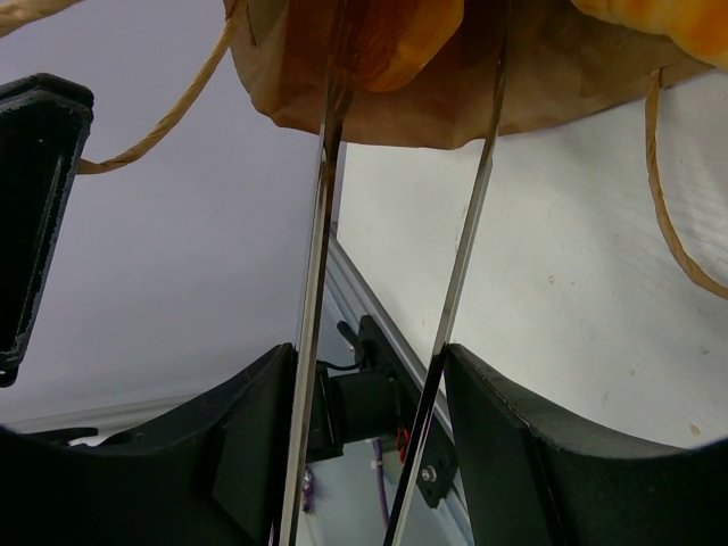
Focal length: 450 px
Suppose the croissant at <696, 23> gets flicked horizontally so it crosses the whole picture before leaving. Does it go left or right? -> left
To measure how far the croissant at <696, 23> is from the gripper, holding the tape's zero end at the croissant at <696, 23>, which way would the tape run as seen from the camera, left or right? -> left
